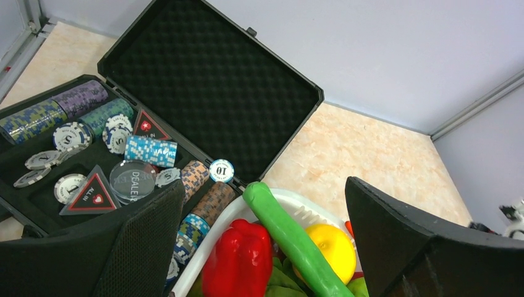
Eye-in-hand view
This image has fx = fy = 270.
Input: If the arm on the image's right takes whichever of the two is further right, which does it take, the yellow lemon or the red pepper at pixel [237, 269]?
Output: the yellow lemon
Input: If the gripper swept sideways toward the yellow lemon, which of its sides, left or right, would the gripper reach first, as seen from the camera?
Output: left
